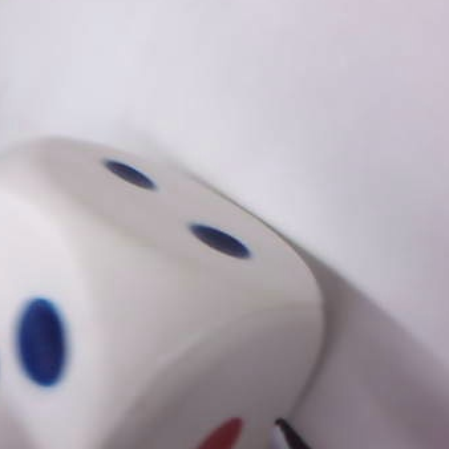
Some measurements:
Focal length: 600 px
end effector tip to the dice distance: 1.5 cm
